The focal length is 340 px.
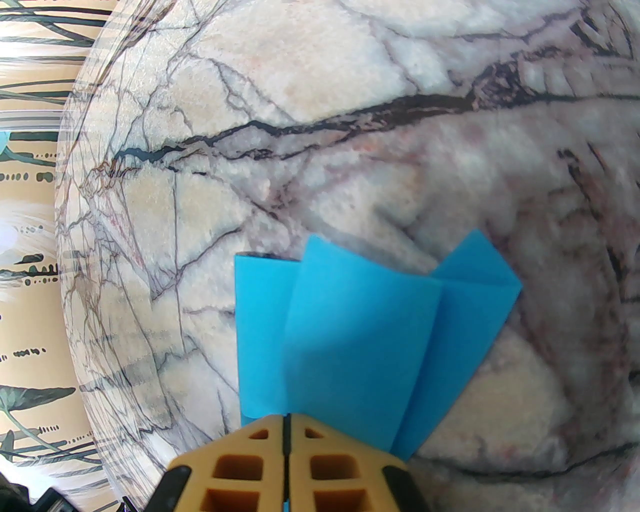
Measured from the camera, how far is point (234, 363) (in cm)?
11.4

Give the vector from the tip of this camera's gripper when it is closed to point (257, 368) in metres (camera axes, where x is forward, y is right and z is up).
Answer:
(0.010, -0.012, 0.015)

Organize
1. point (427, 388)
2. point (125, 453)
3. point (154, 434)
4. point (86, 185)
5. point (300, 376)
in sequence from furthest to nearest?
point (125, 453)
point (86, 185)
point (154, 434)
point (300, 376)
point (427, 388)

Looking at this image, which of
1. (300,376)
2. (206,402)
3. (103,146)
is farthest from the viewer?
(103,146)

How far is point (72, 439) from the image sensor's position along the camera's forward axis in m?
0.562

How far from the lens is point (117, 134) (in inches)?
7.56

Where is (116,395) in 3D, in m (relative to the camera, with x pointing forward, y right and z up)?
(0.267, -0.165, -0.130)

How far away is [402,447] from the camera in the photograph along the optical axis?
0.067 metres

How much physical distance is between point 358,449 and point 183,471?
40 mm

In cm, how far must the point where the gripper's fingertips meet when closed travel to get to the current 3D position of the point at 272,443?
2.0

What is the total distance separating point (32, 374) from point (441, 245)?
773mm

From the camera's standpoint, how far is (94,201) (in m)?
0.241

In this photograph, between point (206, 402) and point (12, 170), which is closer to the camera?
point (206, 402)

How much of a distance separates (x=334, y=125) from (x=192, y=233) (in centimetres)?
7.3

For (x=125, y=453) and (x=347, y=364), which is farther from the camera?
(x=125, y=453)

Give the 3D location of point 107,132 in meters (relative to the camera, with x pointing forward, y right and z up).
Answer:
(0.212, -0.137, 0.095)

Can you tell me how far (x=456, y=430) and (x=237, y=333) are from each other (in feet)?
0.239

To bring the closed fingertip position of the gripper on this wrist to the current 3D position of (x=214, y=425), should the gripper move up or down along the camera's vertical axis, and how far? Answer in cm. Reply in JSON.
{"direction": "down", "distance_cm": 2.4}

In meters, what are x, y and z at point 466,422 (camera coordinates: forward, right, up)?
(0.058, 0.038, -0.035)

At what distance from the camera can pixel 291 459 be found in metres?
0.065

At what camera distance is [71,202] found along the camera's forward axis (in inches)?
13.18

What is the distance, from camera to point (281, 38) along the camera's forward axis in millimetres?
85

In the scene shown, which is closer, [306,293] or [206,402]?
[306,293]

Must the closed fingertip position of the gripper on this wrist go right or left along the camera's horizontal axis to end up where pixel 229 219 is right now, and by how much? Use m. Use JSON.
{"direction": "left", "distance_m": 0.022}

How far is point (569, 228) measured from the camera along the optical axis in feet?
0.138

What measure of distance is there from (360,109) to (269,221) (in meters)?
0.040

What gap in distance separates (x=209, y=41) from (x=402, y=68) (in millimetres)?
88
